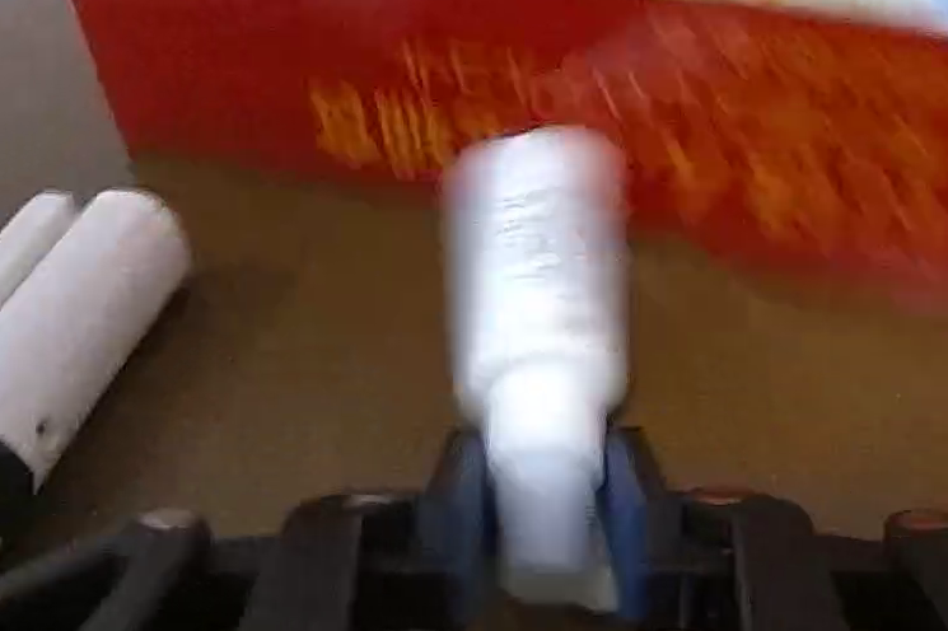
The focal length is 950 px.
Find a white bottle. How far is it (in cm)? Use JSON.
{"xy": [540, 295], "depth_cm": 15.3}
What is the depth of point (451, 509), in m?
0.100
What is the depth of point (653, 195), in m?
0.216
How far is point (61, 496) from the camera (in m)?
0.175
